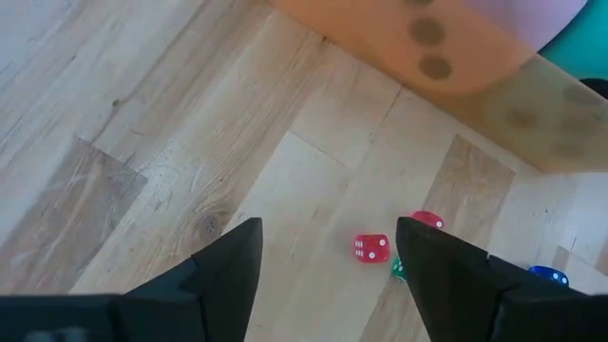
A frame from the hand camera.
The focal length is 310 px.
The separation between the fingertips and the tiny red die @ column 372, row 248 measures 52 mm.
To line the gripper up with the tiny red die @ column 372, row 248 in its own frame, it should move 23 mm right and 31 mm down.
